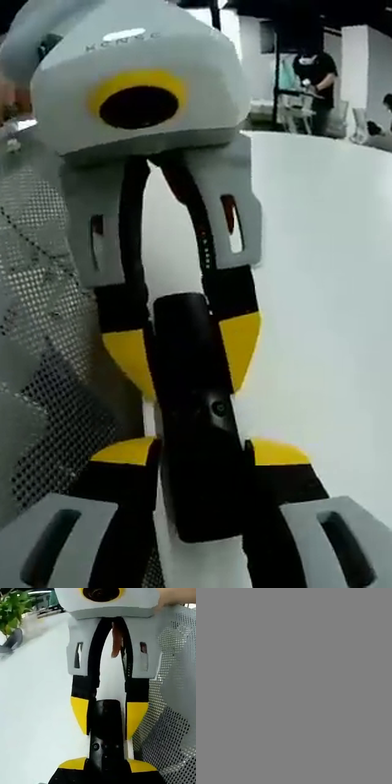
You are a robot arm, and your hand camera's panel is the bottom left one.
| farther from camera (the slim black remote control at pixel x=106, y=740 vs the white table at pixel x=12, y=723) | The white table |
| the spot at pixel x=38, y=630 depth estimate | 516 millimetres |
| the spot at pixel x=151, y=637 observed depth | 90 millimetres |
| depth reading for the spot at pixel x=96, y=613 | 87 millimetres |
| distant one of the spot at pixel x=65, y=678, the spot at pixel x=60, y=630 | The spot at pixel x=60, y=630 |
